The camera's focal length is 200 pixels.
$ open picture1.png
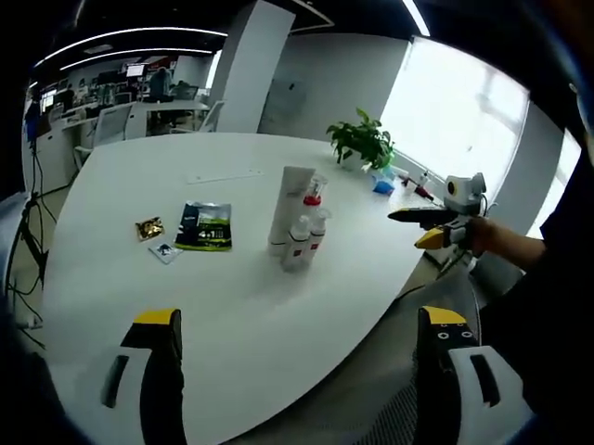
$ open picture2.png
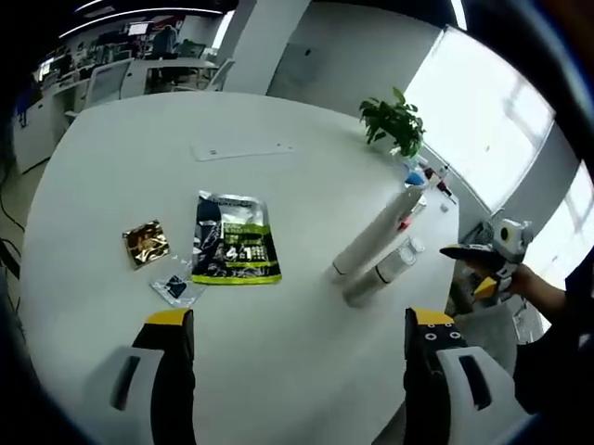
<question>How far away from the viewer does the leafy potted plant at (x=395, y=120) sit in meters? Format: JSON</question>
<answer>{"value_m": 0.765}</answer>
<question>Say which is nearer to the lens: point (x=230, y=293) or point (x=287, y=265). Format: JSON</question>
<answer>{"value": "point (x=230, y=293)"}</answer>
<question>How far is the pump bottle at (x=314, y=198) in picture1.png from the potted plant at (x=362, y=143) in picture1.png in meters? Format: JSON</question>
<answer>{"value_m": 0.779}</answer>
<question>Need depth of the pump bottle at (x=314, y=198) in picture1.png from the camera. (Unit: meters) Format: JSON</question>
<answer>{"value_m": 0.358}</answer>
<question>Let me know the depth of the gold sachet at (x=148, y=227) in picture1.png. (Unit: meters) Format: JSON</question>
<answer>{"value_m": 0.326}</answer>
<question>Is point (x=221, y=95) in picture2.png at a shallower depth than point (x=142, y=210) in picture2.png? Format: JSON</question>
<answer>{"value": false}</answer>
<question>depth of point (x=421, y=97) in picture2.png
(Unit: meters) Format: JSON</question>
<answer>{"value_m": 1.709}</answer>
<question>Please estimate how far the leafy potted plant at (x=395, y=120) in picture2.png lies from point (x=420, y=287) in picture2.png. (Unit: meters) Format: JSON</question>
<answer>{"value_m": 0.767}</answer>
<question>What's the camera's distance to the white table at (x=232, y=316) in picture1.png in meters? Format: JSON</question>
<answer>{"value_m": 0.262}</answer>
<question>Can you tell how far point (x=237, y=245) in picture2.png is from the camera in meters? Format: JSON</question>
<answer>{"value_m": 0.264}</answer>
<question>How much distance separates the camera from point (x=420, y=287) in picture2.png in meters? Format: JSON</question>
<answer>{"value_m": 0.360}</answer>
